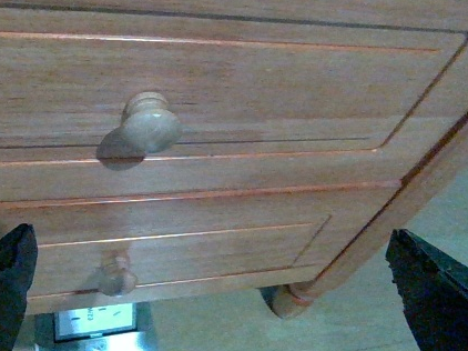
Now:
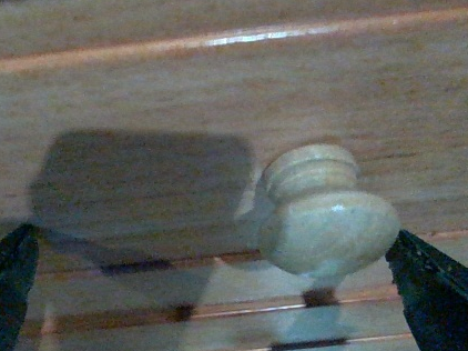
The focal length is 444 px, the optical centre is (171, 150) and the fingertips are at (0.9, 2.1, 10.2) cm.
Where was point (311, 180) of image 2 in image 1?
[146, 106]
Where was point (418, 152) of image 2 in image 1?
[197, 103]
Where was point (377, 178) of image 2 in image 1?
[179, 114]
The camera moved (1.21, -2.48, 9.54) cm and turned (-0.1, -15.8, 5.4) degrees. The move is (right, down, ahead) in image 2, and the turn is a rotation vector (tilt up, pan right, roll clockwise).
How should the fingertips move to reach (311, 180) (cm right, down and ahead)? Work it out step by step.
Same point in image 1: (146, 106)
Lens distortion: small
With the camera's turn undone = (146, 106) rotated by (0.1, 15.8, -5.4) degrees = (266, 101)
Parallax in y = 101 - 180 = -79 px
Pixels from centre = 101 - 150 = -49 px
Depth = (focal length * move down - pixels from centre * move ahead) / parallax = (444 * (-2.48) - (-49) * 9.54) / (-79) = (-1101.12 - (-467.46)) / (-79) = -633.66 / (-79) = 8.0 cm
Right of the camera = (x - centre x) * depth / focal length = (311 - 171) * 8.0 / 444 = 2.5 cm
Down from the camera = (y - centre y) * depth / focal length = (180 - 150) * 8.0 / 444 = 0.5 cm
Offset = (right, down, depth) - fingertips = (2.5, 0.5, 8.0) - (0.9, 2.1, 10.2) = (1.6, -1.6, -2.2) cm
Is that point where the fingertips would close? no
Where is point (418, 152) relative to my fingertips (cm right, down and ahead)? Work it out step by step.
Same point in image 1: (197, 103)
Lens distortion: small
With the camera's turn undone = (197, 103) rotated by (0.1, 15.8, -5.4) degrees = (320, 91)
Parallax in x = 320 - 418 = -98 px
Pixels from centre = 320 - 171 = 149 px
Depth = (focal length * move right - pixels from centre * move ahead) / parallax = (444 * 1.21 - 149 * 9.54) / (-98) = (537.24 - 1421.46) / (-98) = -884.22 / (-98) = 9.0 cm
Right of the camera = (x - centre x) * depth / focal length = (418 - 171) * 9.0 / 444 = 5.0 cm
Down from the camera = (y - centre y) * depth / focal length = (152 - 150) * 9.0 / 444 = 0.0 cm
Offset = (right, down, depth) - fingertips = (5.0, 0.0, 9.0) - (0.9, 2.1, 10.2) = (4.1, -2.1, -1.2) cm
Is that point where the fingertips would close? no
